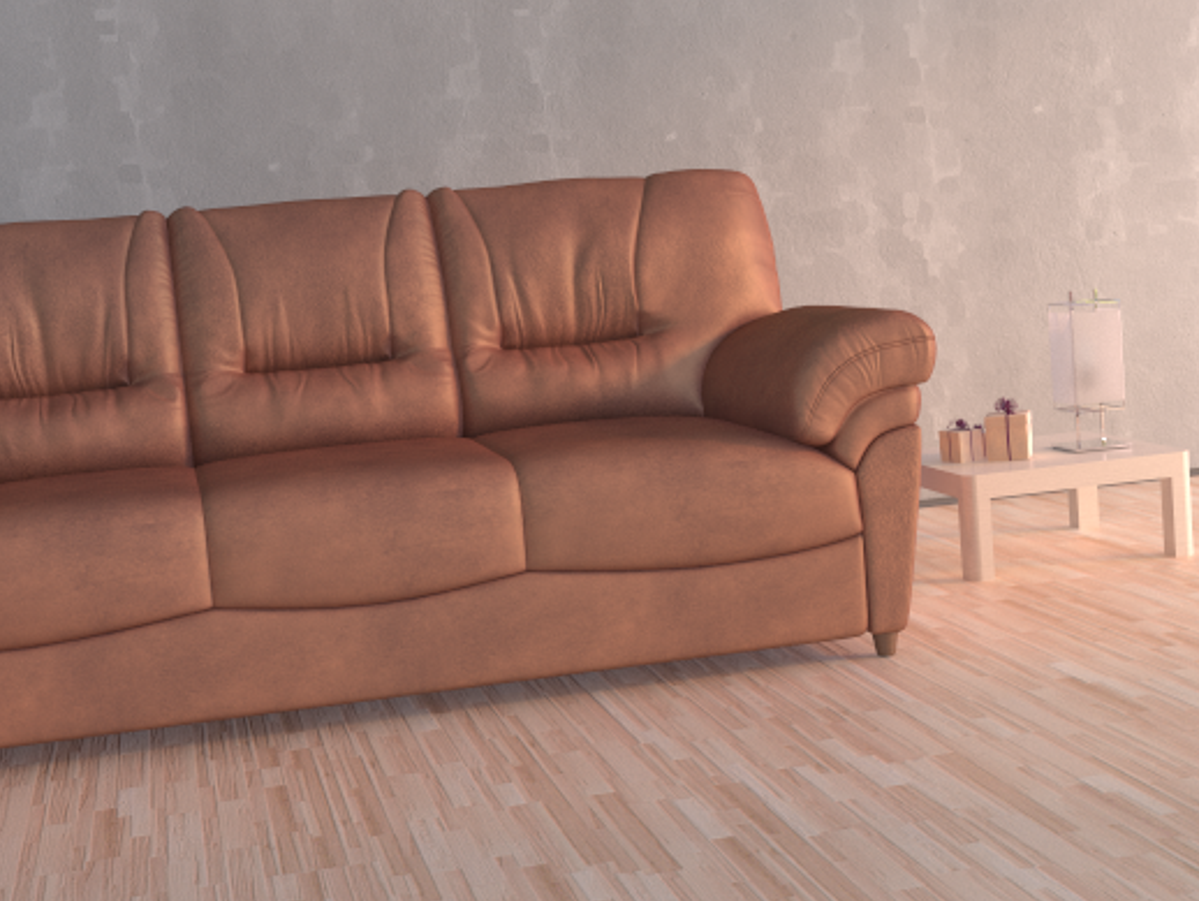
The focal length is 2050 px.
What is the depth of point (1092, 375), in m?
4.750
